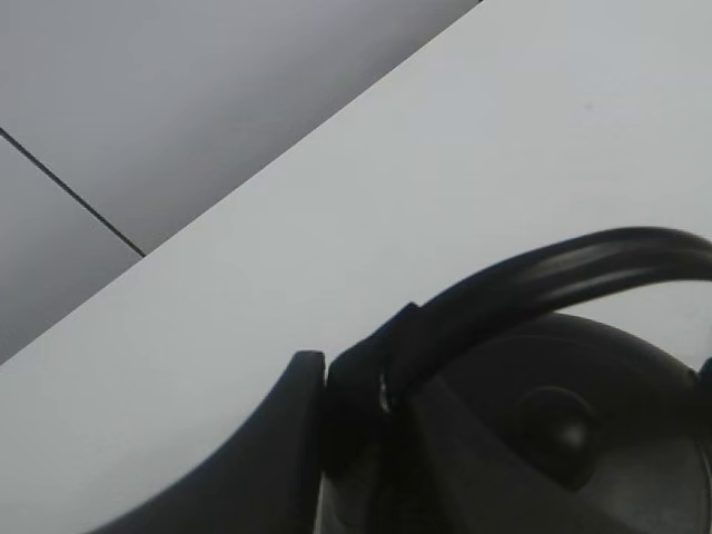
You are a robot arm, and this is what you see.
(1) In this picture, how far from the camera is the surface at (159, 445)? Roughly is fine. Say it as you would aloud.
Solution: thirty-two centimetres
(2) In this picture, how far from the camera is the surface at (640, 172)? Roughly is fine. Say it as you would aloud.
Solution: thirty centimetres
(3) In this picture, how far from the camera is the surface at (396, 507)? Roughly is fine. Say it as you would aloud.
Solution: ten centimetres
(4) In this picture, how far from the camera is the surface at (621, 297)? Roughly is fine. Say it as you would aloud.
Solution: twenty-seven centimetres
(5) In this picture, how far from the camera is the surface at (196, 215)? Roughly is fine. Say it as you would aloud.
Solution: forty-eight centimetres
